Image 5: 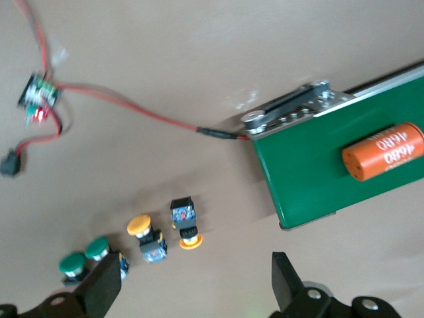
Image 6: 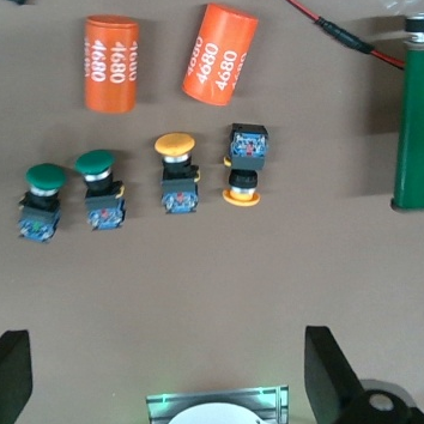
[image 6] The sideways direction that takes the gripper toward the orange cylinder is left.
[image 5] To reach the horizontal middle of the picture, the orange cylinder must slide left.
